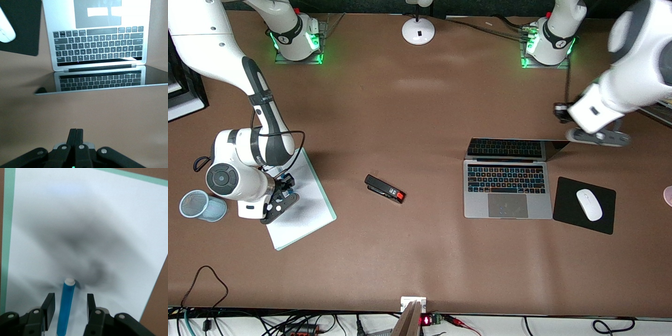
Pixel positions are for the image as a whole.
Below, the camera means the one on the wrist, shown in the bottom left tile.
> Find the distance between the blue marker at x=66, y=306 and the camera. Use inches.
approx. 8 inches
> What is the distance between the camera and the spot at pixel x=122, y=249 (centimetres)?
approx. 18 centimetres
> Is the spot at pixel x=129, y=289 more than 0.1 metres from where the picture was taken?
yes
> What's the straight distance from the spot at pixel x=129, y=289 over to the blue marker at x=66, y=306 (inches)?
approx. 4 inches
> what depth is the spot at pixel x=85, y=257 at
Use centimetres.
approx. 19 centimetres
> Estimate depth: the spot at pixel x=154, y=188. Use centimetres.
approx. 16 centimetres
